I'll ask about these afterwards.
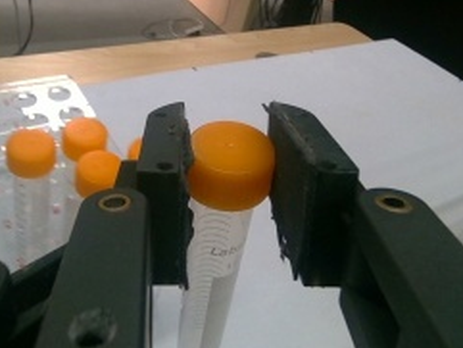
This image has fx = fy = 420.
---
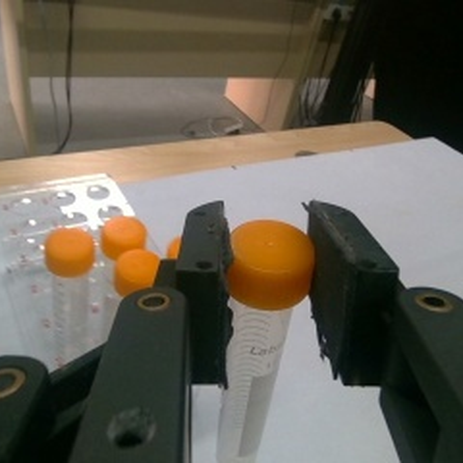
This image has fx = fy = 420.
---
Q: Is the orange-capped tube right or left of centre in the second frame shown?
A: left
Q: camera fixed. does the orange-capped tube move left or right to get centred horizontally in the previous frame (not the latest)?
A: right
